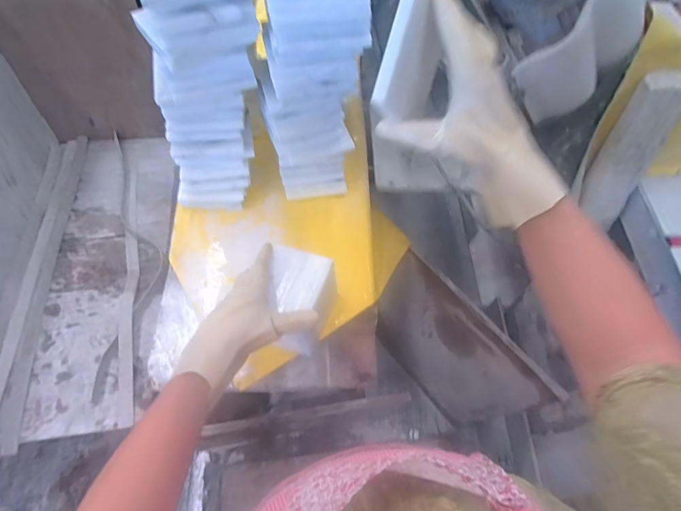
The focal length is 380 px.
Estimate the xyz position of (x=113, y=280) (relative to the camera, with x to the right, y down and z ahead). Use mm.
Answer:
(-681, 75, 1155)

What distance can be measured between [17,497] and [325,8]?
4.909 feet

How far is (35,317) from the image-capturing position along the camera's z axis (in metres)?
1.100

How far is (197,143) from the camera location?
0.544 metres

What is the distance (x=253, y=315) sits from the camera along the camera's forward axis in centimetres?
39.3

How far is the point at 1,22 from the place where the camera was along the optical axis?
1094 mm

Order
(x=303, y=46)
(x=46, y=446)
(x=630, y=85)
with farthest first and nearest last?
(x=46, y=446) → (x=630, y=85) → (x=303, y=46)

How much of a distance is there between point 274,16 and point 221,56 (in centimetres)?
8.6

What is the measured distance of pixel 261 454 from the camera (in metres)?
1.136

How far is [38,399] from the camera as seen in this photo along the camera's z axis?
0.985 metres

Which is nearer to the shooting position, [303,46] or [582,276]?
[582,276]

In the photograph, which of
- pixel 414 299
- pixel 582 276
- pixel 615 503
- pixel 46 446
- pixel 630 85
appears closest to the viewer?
pixel 615 503

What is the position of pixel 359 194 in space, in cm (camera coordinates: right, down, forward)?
(3.2, -10.3, 64.9)

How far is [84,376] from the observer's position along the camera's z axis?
1.014 m

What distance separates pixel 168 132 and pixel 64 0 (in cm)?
98.8

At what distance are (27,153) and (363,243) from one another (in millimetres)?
1249

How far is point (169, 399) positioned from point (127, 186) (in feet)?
4.033

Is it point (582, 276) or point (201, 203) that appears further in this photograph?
point (201, 203)

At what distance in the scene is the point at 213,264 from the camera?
1.929ft

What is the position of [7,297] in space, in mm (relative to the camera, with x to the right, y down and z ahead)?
(-943, 119, 1090)

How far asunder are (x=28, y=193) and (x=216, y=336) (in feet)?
4.203

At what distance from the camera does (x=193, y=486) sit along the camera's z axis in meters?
1.118

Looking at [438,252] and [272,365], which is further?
[438,252]
